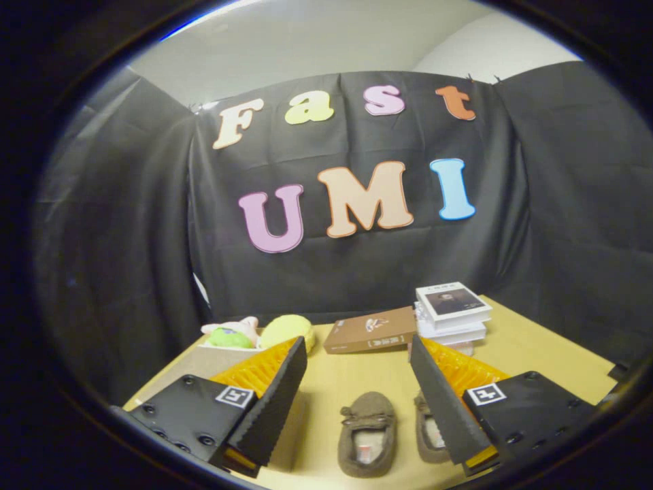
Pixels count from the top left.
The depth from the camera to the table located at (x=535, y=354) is 11.4 inches.
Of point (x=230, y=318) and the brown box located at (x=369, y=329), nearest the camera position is the brown box located at (x=369, y=329).
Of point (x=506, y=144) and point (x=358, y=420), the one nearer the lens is point (x=358, y=420).
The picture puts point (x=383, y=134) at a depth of 34.6 inches.
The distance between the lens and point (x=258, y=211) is 39.0 inches.
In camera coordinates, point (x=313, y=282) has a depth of 38.9 inches.
